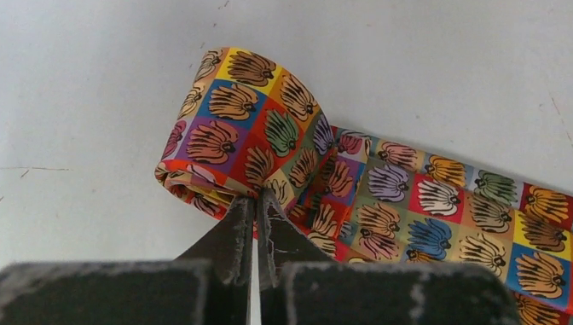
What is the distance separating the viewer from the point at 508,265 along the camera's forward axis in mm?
159

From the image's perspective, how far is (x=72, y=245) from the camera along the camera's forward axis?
0.622 feet

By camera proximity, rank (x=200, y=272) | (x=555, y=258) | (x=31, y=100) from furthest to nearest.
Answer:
(x=31, y=100) → (x=555, y=258) → (x=200, y=272)

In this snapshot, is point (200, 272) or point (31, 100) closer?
point (200, 272)

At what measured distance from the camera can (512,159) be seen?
0.181 m

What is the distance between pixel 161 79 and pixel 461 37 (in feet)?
0.558

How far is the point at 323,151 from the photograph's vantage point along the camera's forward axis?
0.519ft

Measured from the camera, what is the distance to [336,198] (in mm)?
171

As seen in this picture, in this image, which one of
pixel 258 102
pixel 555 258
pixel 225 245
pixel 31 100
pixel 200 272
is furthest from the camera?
pixel 31 100

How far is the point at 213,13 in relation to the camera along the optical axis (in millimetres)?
221

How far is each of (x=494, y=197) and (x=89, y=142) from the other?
0.215 m

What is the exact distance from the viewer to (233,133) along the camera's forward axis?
0.420 feet

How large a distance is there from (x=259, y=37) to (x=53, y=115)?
0.441 ft

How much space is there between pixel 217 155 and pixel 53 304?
95 millimetres

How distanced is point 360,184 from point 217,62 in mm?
86

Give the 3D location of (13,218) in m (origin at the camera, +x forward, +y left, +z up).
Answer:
(0.197, 0.155, -0.032)

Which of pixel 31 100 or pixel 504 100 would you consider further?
pixel 31 100

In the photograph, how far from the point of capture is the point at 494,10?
0.204 metres

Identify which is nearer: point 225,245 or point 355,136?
point 225,245

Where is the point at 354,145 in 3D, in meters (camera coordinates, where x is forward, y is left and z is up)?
(0.177, -0.032, 0.008)

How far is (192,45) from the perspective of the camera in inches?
8.52

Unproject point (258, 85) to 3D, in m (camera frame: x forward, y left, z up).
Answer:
(0.137, 0.011, 0.029)

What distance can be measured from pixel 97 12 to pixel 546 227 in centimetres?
27.7
